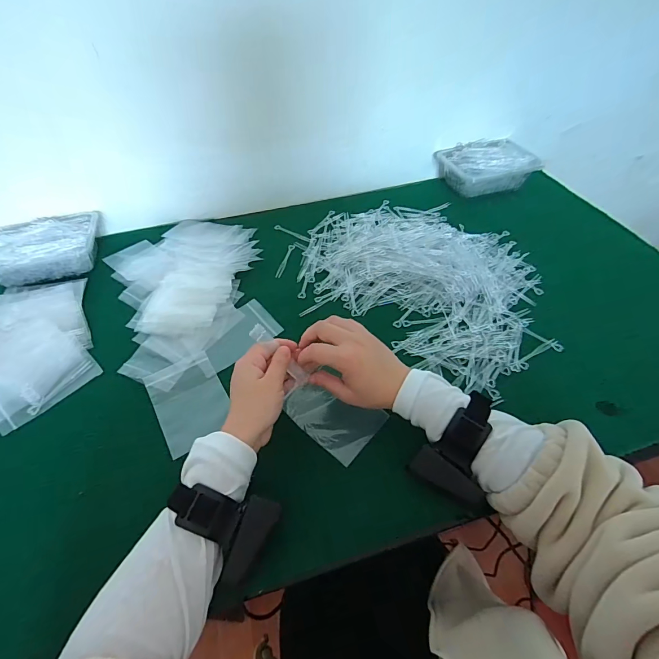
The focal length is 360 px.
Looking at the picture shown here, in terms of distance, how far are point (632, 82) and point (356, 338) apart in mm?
1186

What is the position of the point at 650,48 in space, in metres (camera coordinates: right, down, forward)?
(0.814, -0.712, 0.915)

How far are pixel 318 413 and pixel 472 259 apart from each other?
1.134 ft

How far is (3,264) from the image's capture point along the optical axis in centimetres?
54.7

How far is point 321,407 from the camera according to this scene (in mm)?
463

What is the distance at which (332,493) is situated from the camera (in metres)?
0.376

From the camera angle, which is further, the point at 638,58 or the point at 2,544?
the point at 638,58

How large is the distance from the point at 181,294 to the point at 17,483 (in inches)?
11.19

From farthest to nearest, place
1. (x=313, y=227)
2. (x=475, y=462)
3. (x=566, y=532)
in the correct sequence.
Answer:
(x=313, y=227) → (x=475, y=462) → (x=566, y=532)

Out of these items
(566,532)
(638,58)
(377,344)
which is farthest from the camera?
(638,58)

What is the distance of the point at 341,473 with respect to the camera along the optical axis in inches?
15.22

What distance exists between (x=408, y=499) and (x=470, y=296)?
1.000 ft

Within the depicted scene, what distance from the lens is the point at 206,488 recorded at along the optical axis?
0.319m

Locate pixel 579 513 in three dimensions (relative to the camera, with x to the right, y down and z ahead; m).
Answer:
(0.205, 0.151, 0.296)

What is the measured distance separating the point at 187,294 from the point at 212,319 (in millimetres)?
53

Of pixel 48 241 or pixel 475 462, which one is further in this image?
pixel 48 241

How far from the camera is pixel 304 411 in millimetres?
462

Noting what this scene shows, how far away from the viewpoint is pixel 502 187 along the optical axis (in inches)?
27.80

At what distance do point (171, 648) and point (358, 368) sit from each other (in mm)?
269

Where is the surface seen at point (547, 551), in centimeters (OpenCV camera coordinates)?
(18.8, 19.2, 31.3)

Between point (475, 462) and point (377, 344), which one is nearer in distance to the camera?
point (475, 462)

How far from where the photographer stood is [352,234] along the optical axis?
0.634m

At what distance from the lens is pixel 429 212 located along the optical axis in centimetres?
68.8
